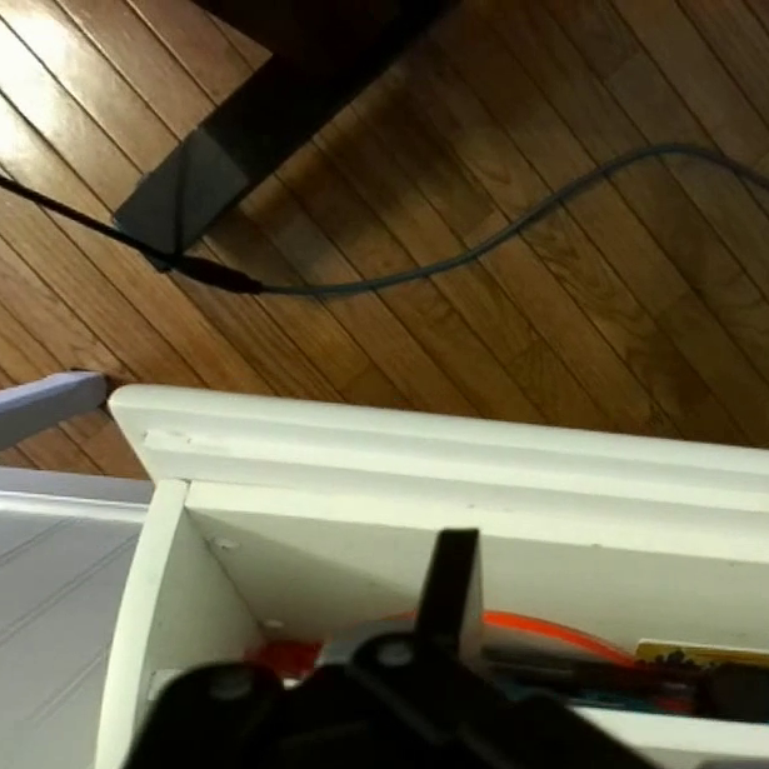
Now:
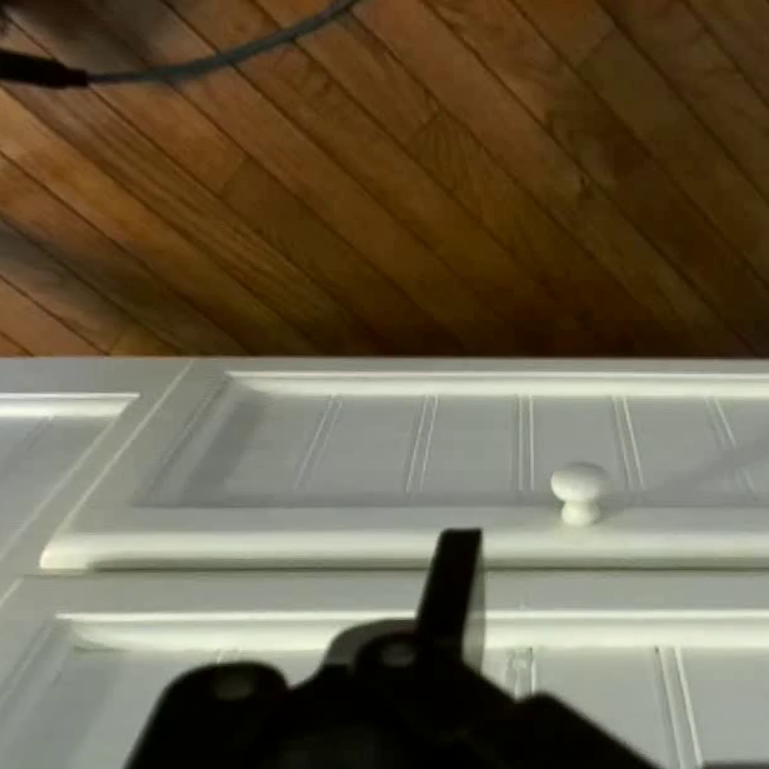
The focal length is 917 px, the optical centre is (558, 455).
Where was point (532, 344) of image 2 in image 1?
hidden
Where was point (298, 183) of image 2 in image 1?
[409, 387]
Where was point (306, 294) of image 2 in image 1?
hidden
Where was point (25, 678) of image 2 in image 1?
hidden
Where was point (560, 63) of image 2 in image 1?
[642, 312]
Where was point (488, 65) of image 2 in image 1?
[582, 309]
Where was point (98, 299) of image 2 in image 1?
hidden
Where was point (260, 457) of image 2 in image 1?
hidden
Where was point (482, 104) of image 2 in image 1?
[573, 338]
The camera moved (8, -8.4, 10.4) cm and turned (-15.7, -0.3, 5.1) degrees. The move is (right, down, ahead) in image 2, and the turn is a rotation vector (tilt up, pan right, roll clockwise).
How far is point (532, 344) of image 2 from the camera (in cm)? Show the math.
In image 1: hidden, so can't triangulate
Estimated depth ≈ 110.3 cm
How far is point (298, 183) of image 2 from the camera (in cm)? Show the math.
In image 1: (409, 387)
Lens distortion: small
Without the rotation = (409, 387) rotated by (15.7, 0.3, -5.1) degrees = (388, 137)
Disparity in x = 388 − 298 = 90 px
Pixels from centre = 388 − 558 = -170 px
Depth = (focal length × move right − pixels from centre × move ahead) / disparity = (917 × 8 − (-170) × 10.4) / 90 = (7336 − (-1768)) / 90 = 9104 / 90 = 101.2 cm
